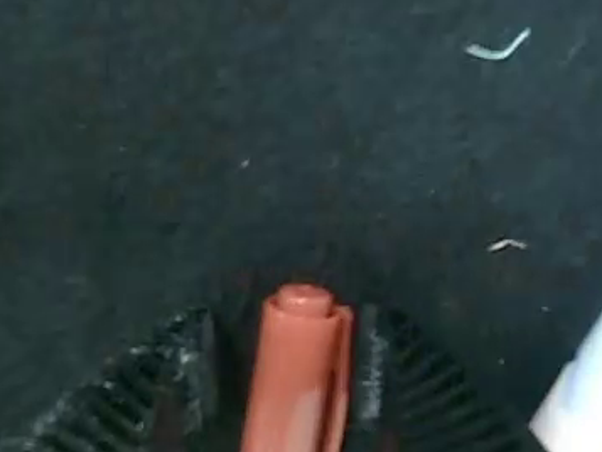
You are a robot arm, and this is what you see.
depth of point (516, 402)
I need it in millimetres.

Approx. 129 mm.

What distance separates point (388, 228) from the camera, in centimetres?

Approx. 11.7 cm.

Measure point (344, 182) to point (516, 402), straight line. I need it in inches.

Approx. 1.9 in.

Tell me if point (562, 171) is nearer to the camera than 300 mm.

Yes.

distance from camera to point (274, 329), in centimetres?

Approx. 11.1 cm.

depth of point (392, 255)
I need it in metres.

Approx. 0.119 m.

